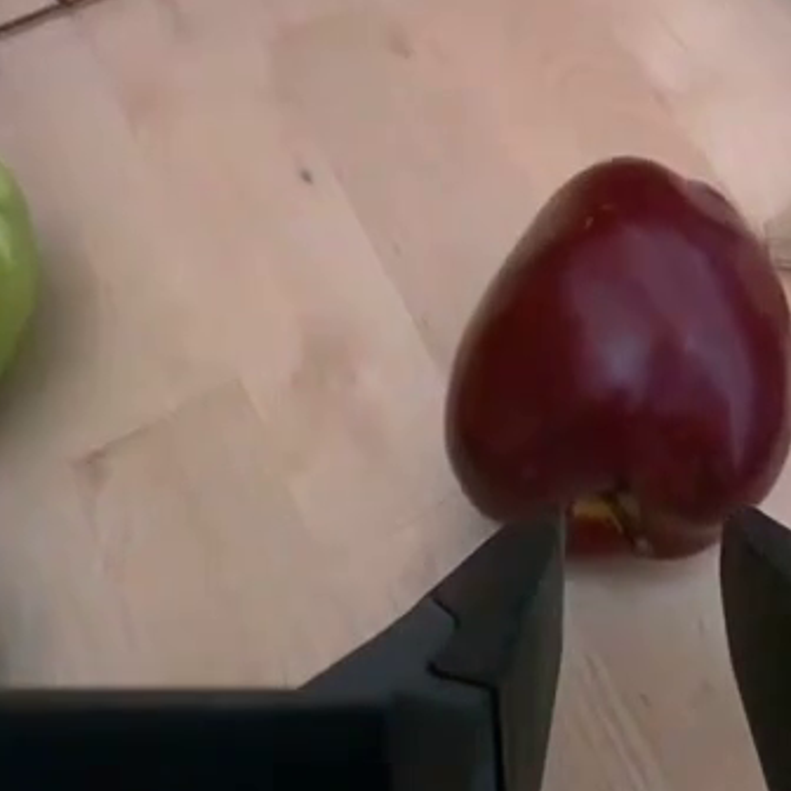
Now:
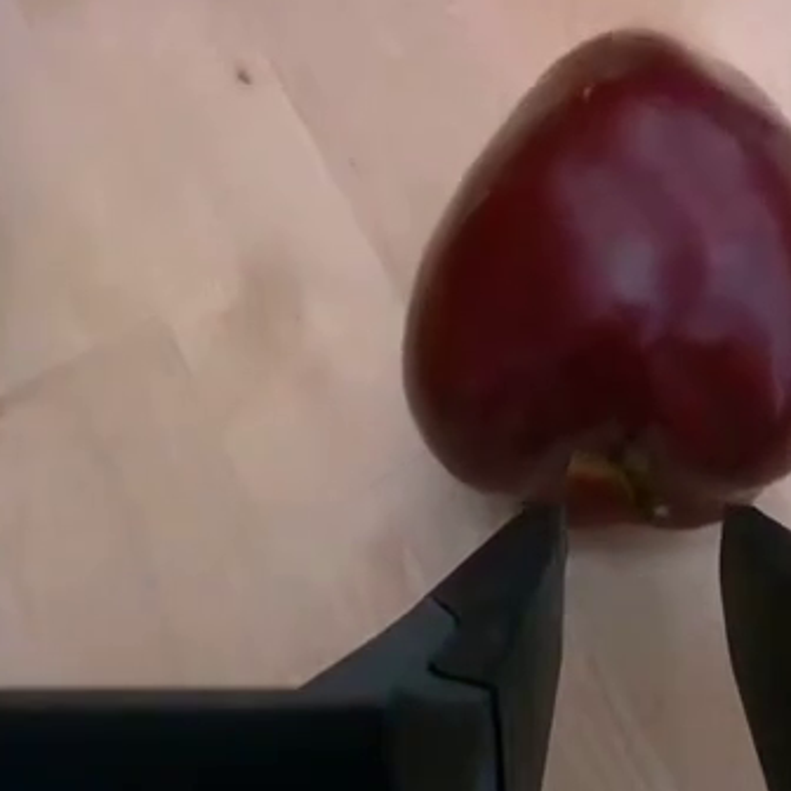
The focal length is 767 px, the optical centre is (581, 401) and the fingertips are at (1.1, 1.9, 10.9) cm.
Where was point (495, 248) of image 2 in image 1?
[520, 341]
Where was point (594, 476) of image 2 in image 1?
[593, 517]
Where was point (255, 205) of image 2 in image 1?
[316, 286]
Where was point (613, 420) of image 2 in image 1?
[607, 471]
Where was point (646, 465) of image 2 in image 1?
[636, 508]
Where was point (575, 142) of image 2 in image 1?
[582, 250]
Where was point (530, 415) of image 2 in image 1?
[542, 467]
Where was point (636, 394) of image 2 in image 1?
[626, 450]
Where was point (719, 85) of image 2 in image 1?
[695, 204]
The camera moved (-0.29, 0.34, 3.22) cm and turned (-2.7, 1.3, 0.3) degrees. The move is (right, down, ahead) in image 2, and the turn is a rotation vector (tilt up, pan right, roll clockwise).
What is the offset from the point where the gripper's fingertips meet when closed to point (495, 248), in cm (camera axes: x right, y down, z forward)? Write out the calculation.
Match in image 1: (520, 341)
Lens distortion: small
Without the rotation = (520, 341) rotated by (2.7, -1.3, -0.3) degrees = (502, 305)
Shift in y = 305 - 248 = 57 px
Pixels from centre = 305 - 401 = -96 px
Depth = (focal length * move down - pixels from centre * move ahead) / shift = (767 * 0.34 - (-96) * 3.22) / 57 = (260.78 - (-309.12)) / 57 = 569.9 / 57 = 10.0 cm
Right of the camera = (x - centre x) * depth / focal length = (495 - 581) * 10.0 / 767 = -1.1 cm
Down from the camera = (y - centre y) * depth / focal length = (248 - 401) * 10.0 / 767 = -2.0 cm
From the fingertips = (right, down, depth) - fingertips = (-1.1, -2.0, 10.0) - (1.1, 1.9, 10.9) = (-2.2, -3.9, -0.9) cm
Would closing now pinch that exact spot? no
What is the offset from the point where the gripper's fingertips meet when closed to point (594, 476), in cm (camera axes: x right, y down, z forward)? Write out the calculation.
Match in image 1: (593, 517)
Lens distortion: small
Without the rotation = (593, 517) rotated by (2.7, -1.3, -0.3) degrees = (576, 480)
Shift in x = 576 - 594 = -18 px
Pixels from centre = 576 - 581 = -5 px
Depth = (focal length * move right - pixels from centre * move ahead) / shift = (767 * (-0.29) - (-5) * 3.22) / (-18) = (-222.43 - (-16.1)) / (-18) = -206.33 / (-18) = 11.5 cm
Right of the camera = (x - centre x) * depth / focal length = (594 - 581) * 11.5 / 767 = 0.2 cm
Down from the camera = (y - centre y) * depth / focal length = (476 - 401) * 11.5 / 767 = 1.1 cm
From the fingertips = (right, down, depth) - fingertips = (0.2, 1.1, 11.5) - (1.1, 1.9, 10.9) = (-0.9, -0.8, 0.6) cm
Would closing now pinch that exact spot? maybe
